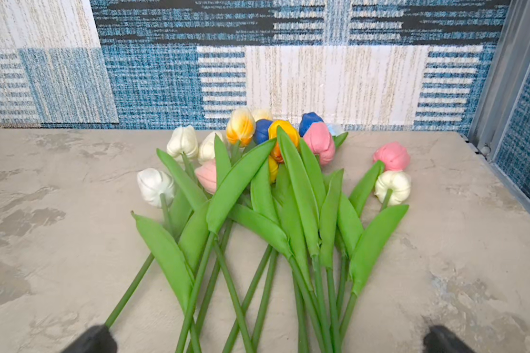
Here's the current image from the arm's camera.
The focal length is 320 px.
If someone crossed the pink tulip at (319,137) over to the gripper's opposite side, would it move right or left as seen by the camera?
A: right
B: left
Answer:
B
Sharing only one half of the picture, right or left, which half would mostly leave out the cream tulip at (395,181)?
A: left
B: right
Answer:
A
